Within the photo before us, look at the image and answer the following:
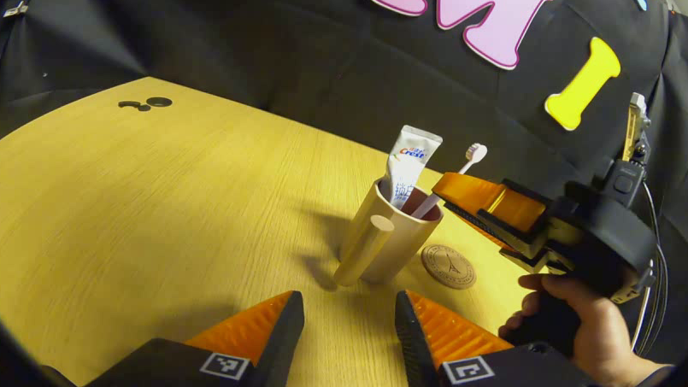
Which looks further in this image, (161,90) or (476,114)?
(476,114)

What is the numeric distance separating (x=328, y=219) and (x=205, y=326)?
20.9 centimetres

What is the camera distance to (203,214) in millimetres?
253

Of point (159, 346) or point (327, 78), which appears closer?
point (159, 346)

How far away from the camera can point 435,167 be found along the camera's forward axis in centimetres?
65.0

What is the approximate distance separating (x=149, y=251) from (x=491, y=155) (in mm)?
710

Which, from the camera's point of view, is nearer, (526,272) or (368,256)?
(368,256)

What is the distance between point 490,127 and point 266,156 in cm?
49.6

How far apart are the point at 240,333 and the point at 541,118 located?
0.736 meters

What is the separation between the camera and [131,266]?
0.165 m

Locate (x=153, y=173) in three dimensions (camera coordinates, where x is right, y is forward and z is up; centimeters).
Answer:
(-22.2, 26.2, 2.1)

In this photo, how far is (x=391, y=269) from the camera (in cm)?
25.6

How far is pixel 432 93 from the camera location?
503 millimetres

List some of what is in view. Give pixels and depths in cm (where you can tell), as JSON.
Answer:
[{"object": "light woodgrain desktop", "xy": [151, 219], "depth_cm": 21.4}, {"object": "round brown printed coaster", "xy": [448, 266], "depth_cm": 33.6}, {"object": "beige cylindrical cup", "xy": [391, 232]}, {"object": "white soft toothpaste tube", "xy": [410, 164], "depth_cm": 23.8}]

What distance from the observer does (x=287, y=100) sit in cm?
53.0

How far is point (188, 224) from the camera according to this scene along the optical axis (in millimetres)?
233

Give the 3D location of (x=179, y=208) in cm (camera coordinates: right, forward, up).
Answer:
(-16.7, 24.4, -2.0)

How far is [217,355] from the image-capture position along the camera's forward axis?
0.075m
